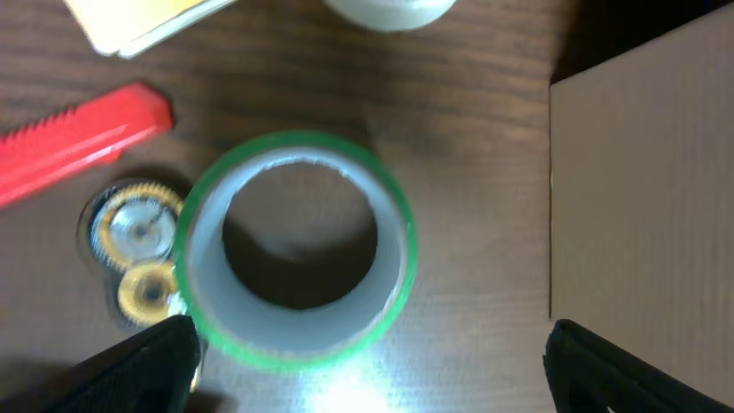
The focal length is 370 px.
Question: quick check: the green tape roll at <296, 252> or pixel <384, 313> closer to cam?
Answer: Pixel <384, 313> is closer.

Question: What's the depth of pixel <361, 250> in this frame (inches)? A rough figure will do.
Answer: 7 inches or so.

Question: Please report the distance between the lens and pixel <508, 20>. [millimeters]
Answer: Approximately 202 millimeters.

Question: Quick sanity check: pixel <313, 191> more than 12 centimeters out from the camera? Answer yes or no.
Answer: Yes.

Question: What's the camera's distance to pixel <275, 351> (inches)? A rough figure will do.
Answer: About 5 inches from the camera.

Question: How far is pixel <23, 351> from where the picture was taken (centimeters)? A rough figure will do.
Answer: About 17 centimeters from the camera.

